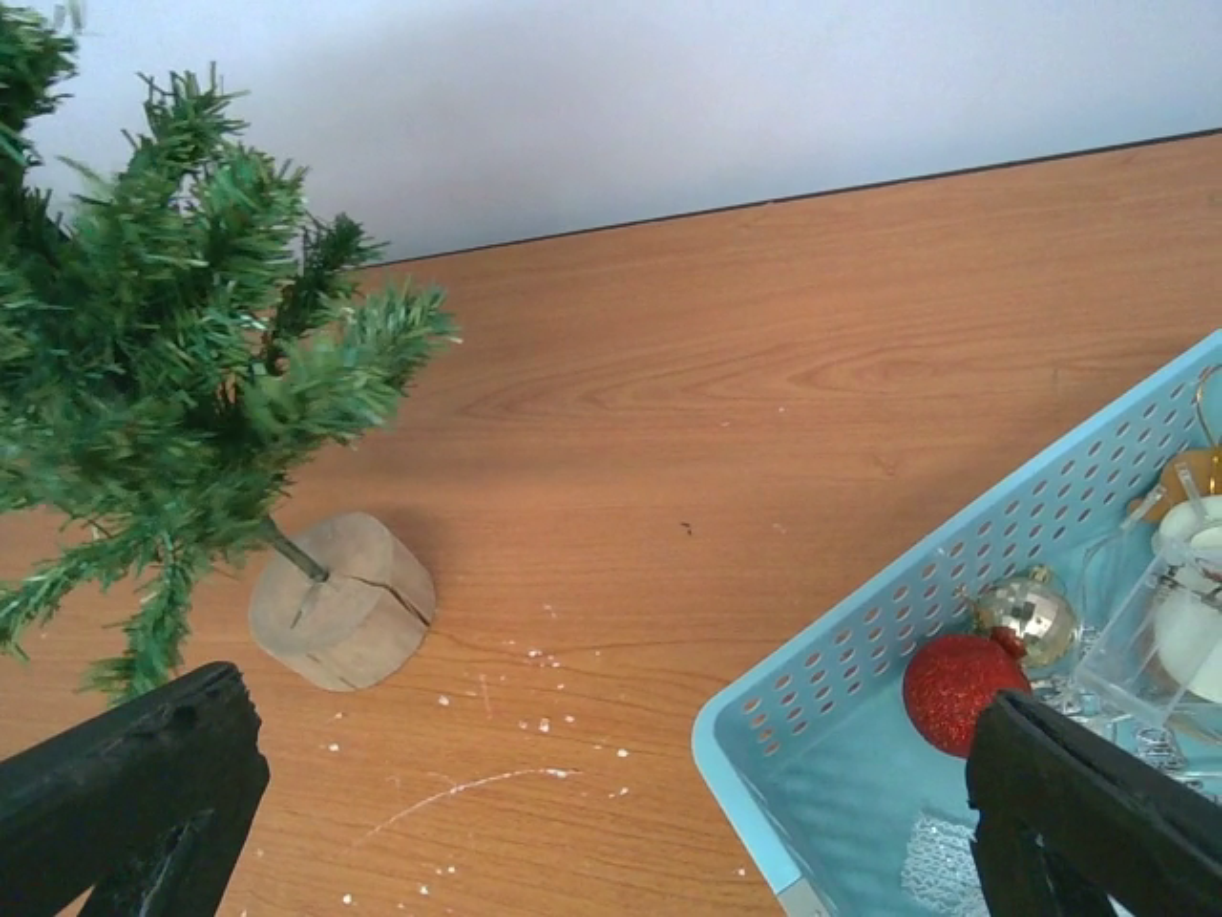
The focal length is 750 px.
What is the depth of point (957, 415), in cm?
42.0
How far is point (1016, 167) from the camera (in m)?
0.53
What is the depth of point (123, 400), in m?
0.28
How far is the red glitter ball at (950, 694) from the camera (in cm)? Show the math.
Physical span ≈ 4.8 cm
Edges: (917, 728), (1001, 644)
Apparent span = √((1001 - 917)² + (728 - 644)²) = 119 px
Distance = focal length · physical span / apparent span = 750 · 4.8 / 119 = 30.3 cm
